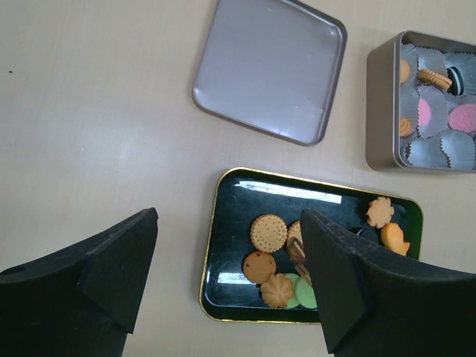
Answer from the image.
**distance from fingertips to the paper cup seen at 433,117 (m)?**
0.430 meters

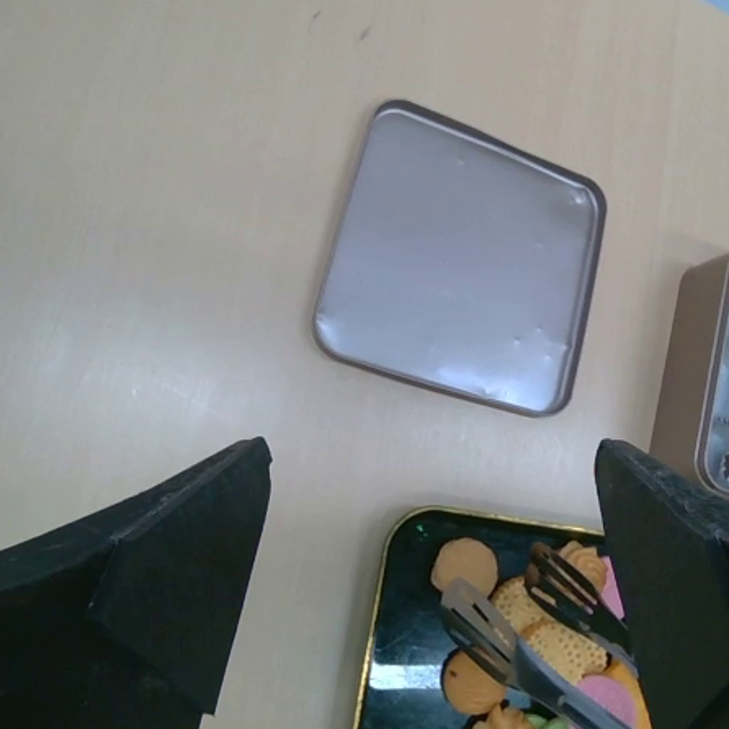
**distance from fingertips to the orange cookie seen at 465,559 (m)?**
0.272 meters

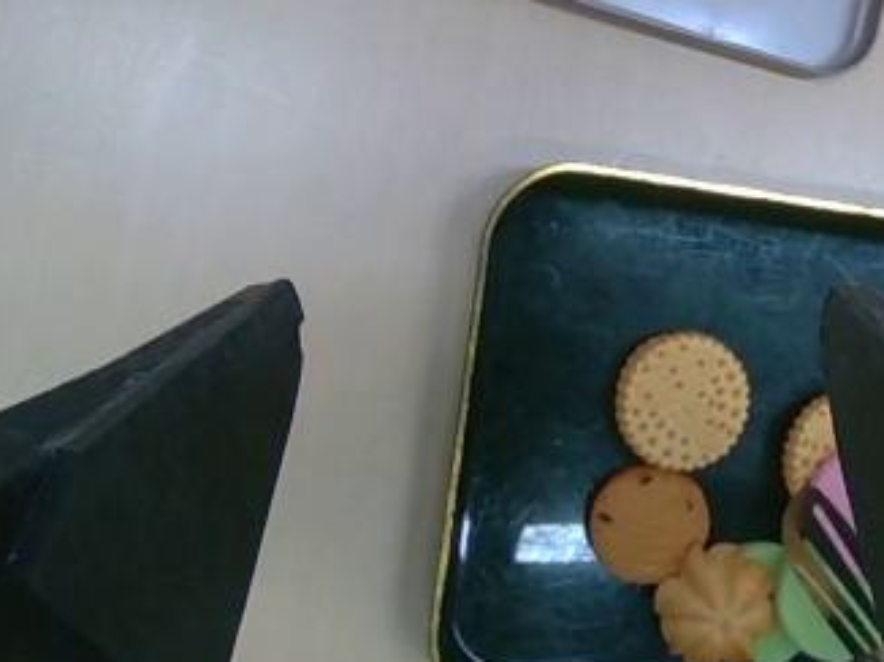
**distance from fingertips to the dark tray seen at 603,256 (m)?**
0.221 meters

